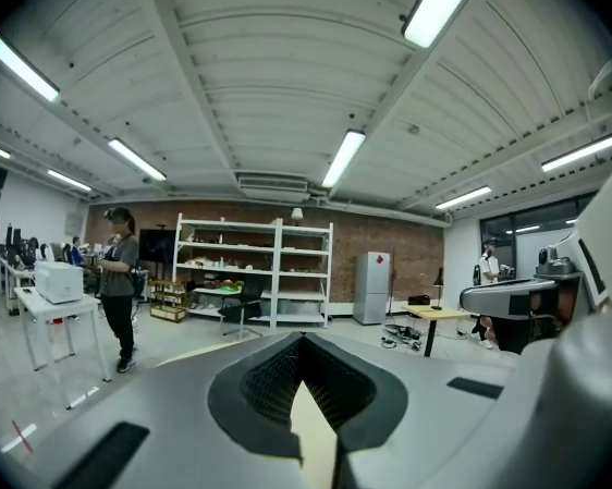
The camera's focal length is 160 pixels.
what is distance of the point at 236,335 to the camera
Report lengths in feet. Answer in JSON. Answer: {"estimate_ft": 6.9}
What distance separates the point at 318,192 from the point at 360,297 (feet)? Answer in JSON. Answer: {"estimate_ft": 7.5}
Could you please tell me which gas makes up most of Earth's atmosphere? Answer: Nitrogen.
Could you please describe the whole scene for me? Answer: This is a wide-angle view of a large indoor workspace with a ribbed white ceiling, bright strip lights and a brick wall at the back. White shelving and a grey refrigerator stand along that wall, and a person stands beside a white table on the left. A grey and black gripper fills the foreground, with more robotic-looking equipment on the right.
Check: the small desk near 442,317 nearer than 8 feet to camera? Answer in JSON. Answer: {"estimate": true}
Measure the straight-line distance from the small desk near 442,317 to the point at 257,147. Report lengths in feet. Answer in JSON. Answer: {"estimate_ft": 10.2}
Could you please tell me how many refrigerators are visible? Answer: There is one refrigerator.
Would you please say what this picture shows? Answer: It shows a workshop-like room with shelves, tables and people, seen from behind a robot's gripper.
